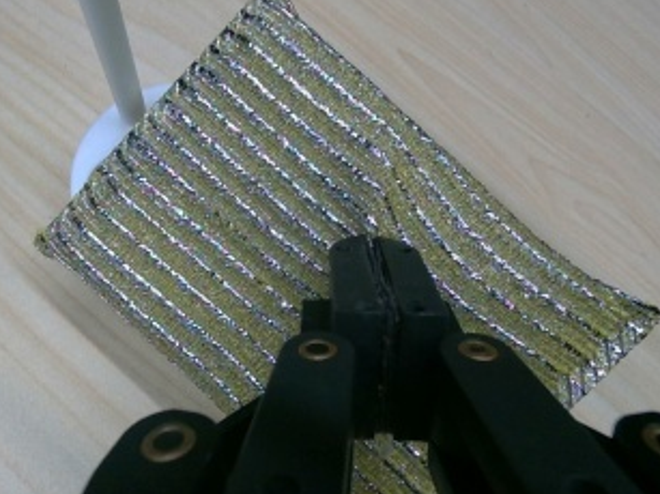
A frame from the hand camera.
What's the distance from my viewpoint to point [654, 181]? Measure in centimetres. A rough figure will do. About 21 cm.
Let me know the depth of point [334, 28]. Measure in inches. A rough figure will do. About 8 in.
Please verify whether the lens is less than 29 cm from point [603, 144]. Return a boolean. True
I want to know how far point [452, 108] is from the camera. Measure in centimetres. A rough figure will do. About 20 cm.
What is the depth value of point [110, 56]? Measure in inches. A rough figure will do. About 4 in.
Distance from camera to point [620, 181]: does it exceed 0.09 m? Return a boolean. True
